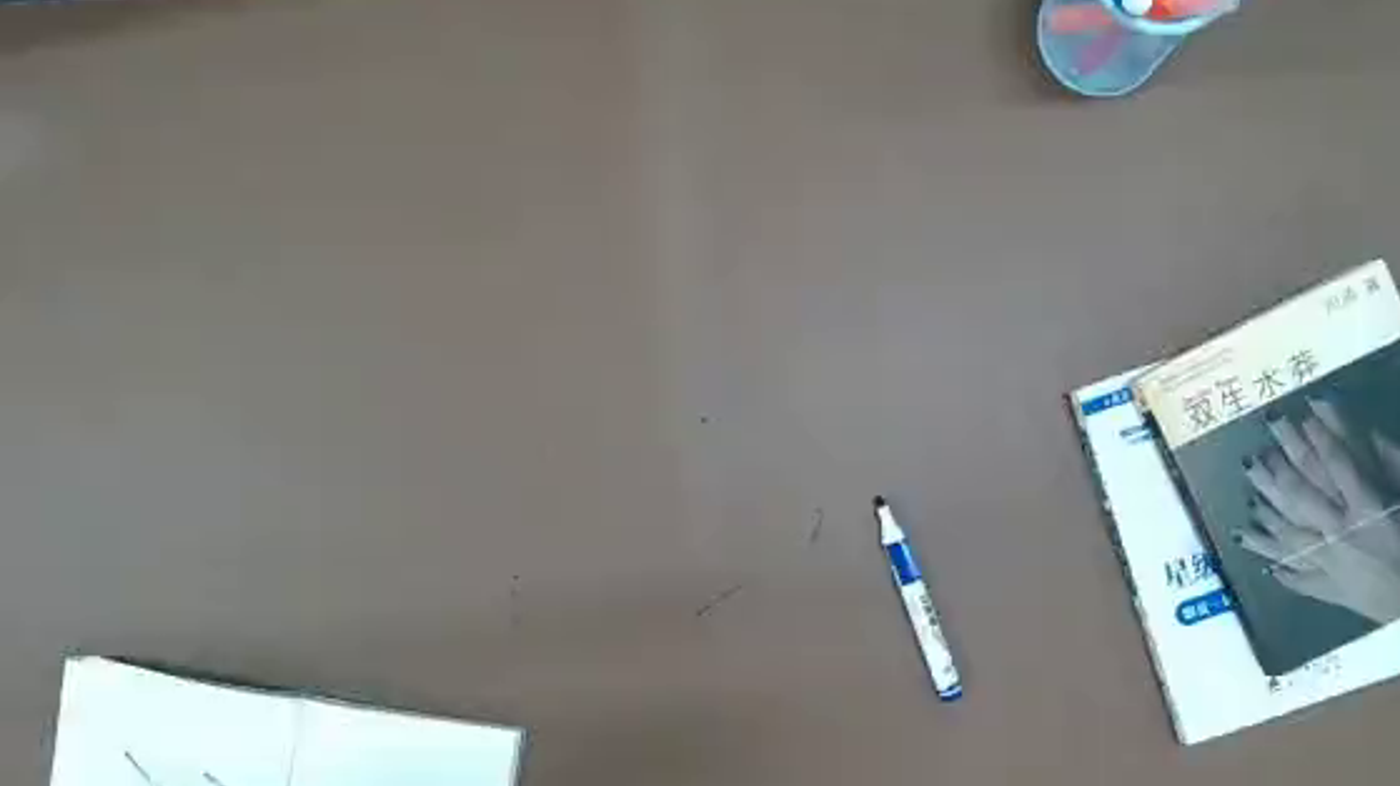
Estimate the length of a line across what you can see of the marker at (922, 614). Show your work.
Actual size ≈ 13.7 cm
Opposite edges: (879, 497), (953, 699)
Apparent size = sqrt((953 - 879)^2 + (699 - 497)^2) = 215 px
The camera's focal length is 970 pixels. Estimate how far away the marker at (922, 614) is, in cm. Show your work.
Distance from the camera = focal length * actual size / apparent size = 970 * 13.7 / 215 = 61.8 cm
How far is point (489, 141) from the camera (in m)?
0.60
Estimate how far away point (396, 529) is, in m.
0.61
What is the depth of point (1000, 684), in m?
0.62
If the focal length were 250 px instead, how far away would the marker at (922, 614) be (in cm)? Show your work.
Distance from the camera = focal length * actual size / apparent size = 250 * 13.7 / 215 = 15.9 cm
